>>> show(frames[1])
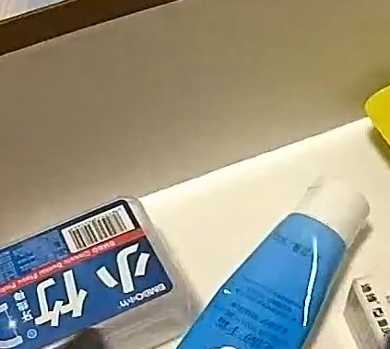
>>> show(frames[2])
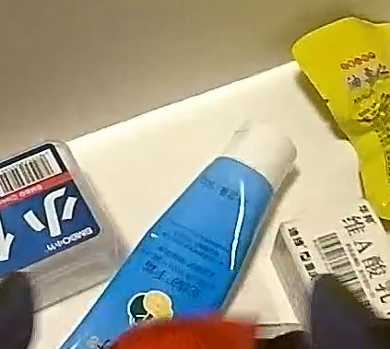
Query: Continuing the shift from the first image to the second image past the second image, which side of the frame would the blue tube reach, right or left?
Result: Left
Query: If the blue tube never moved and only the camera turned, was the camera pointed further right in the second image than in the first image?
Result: Yes
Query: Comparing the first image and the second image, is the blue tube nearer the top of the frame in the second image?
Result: Yes
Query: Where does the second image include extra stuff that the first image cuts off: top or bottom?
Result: Bottom
